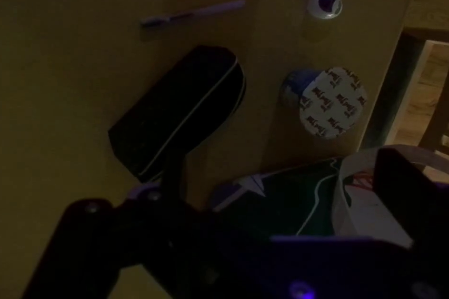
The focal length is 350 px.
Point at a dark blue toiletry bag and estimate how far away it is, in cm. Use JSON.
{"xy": [177, 108], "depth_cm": 38.7}
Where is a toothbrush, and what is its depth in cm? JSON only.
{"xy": [193, 14], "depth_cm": 45.8}
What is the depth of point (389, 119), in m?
1.02
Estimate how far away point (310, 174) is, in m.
0.52
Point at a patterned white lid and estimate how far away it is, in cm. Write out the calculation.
Pixel: (333, 103)
Endpoints: (306, 129), (357, 77)
Apparent size = √((357 − 306)² + (129 − 77)²) = 73 px
Real size ≈ 9.4 cm
Depth = focal length × real size ÷ apparent size = 350 × 9.4 ÷ 73 = 45.1 cm
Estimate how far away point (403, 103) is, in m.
1.02
